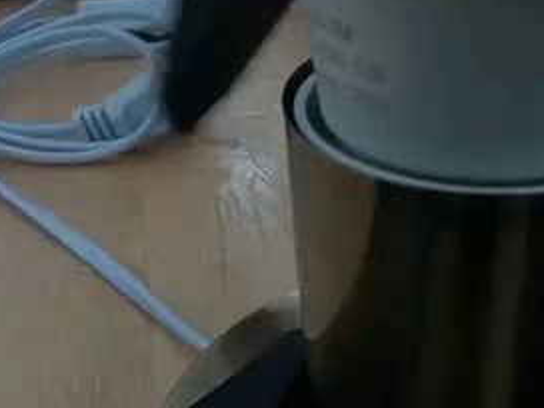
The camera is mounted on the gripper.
The z-distance from the camera to the spot at 403,273 is 6.8 cm.
In this image, the depth of the spot at 397,345 is roughly 7.1 cm.
The spot at 523,317 appears at a camera distance of 6.6 cm.
The distance of the spot at 403,273 from the spot at 397,345 is about 0.9 cm.
Measured in 3D, the distance from the spot at 365,205 to the spot at 523,317 is 2.1 cm.
The spot at 365,205 has a depth from the camera of 6.6 cm.
